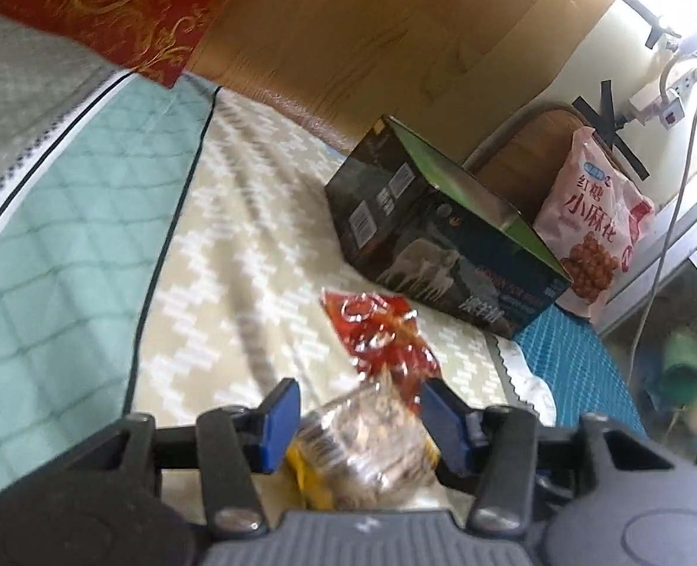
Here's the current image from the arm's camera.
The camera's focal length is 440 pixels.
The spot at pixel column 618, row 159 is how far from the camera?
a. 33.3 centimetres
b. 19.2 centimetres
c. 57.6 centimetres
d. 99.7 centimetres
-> c. 57.6 centimetres
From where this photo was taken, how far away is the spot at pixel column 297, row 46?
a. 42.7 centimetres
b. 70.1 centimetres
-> a. 42.7 centimetres
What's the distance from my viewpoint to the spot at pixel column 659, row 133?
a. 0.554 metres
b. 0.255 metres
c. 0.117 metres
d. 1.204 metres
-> a. 0.554 metres
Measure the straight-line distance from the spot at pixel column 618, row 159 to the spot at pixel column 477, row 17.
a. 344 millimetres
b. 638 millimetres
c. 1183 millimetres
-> a. 344 millimetres
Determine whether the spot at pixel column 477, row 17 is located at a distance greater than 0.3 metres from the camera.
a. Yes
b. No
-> a. Yes
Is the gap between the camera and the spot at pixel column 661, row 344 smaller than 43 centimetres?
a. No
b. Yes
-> a. No
